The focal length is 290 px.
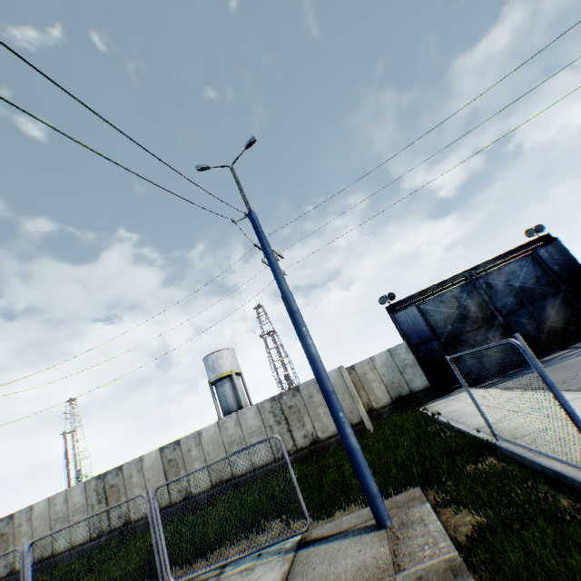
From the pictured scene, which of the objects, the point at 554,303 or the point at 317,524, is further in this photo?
the point at 554,303

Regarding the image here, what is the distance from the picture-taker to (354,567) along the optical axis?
4602mm

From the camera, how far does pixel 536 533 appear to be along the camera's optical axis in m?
3.69

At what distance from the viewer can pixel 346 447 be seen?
19.5ft

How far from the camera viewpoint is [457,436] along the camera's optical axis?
855 cm

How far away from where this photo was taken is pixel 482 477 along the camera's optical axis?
5.78m

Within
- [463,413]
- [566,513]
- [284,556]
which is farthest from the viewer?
[463,413]

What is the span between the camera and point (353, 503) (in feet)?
25.1

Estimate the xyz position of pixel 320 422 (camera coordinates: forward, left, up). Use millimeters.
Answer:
(14820, -1505, -6739)

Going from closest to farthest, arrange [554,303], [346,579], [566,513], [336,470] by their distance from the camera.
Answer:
[566,513]
[346,579]
[336,470]
[554,303]

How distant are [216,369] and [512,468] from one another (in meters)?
32.8

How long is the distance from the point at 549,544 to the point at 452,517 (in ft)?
7.16

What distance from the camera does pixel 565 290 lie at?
56.0 feet

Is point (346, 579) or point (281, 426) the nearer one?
point (346, 579)

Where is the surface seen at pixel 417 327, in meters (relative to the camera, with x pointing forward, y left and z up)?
(18.25, -7.96, -2.31)

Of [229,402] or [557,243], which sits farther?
[229,402]

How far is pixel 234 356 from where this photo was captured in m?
36.9

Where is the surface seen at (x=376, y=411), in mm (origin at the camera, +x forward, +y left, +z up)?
(17328, -5117, -7229)

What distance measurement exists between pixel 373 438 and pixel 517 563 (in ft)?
28.7

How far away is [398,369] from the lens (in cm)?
1777

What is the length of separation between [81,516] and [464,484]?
20.2m

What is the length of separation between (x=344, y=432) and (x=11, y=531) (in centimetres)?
2294

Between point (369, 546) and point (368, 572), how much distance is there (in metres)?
0.70
